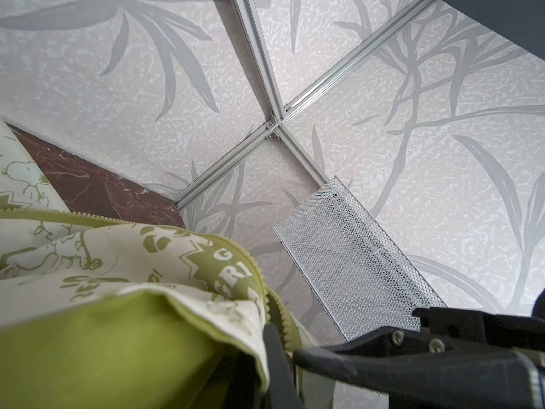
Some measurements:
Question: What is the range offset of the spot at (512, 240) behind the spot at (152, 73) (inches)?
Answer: Around 4.0 in deeper.

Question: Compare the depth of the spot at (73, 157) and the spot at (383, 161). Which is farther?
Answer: The spot at (383, 161) lies farther out.

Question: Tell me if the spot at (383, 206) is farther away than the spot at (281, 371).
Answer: yes

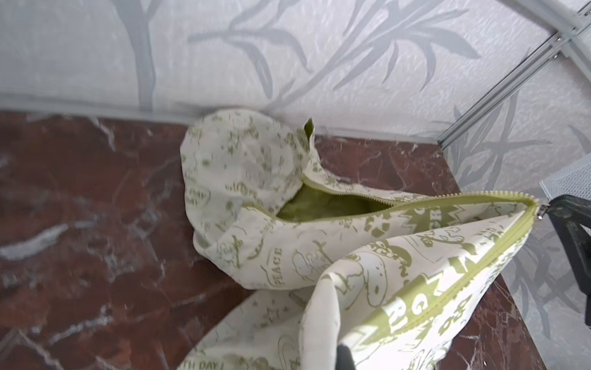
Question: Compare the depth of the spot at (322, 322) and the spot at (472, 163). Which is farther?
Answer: The spot at (472, 163) lies farther out.

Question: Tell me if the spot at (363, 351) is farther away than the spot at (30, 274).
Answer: no

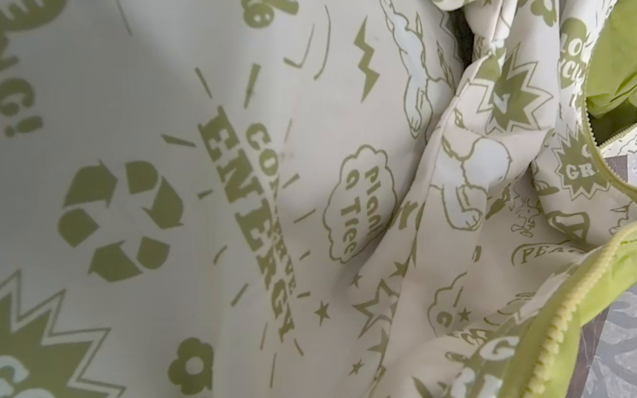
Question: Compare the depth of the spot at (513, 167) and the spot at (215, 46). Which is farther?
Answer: The spot at (513, 167) lies farther out.

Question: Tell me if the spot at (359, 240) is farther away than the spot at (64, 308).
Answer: yes

